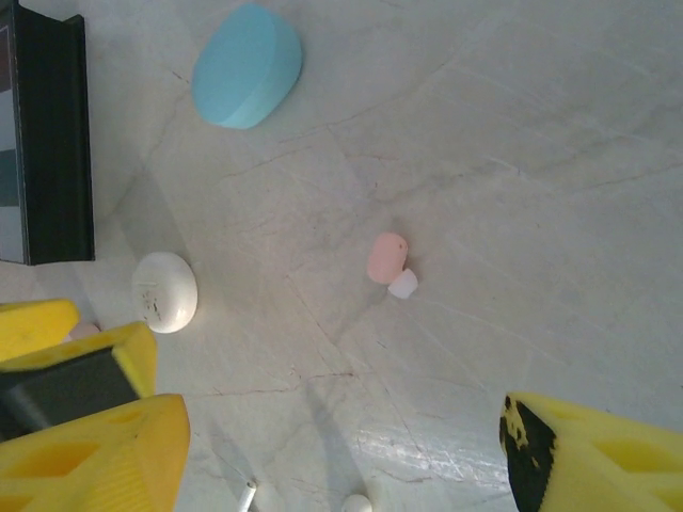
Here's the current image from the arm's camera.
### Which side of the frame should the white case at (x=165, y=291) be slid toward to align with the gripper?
right

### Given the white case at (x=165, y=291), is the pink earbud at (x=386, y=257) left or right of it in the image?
right

